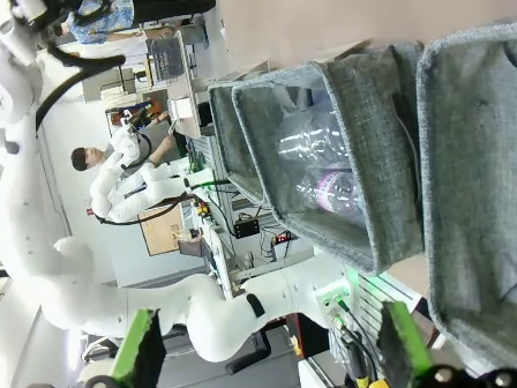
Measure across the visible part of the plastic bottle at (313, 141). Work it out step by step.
Real span: about 8.3 cm
Opposite edges: (313, 105), (313, 166)
Span in pixels = 166 - 105 = 61 px
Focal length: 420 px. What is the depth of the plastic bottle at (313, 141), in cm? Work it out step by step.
Distance = focal length * real span / span in pixels = 420 * 8.3 / 61 = 57.1 cm
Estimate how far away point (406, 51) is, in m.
0.373
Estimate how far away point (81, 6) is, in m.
0.564
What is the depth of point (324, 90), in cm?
55.8
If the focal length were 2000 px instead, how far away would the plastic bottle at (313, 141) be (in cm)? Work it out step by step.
Distance = focal length * real span / span in pixels = 2000 * 8.3 / 61 = 272.1 cm
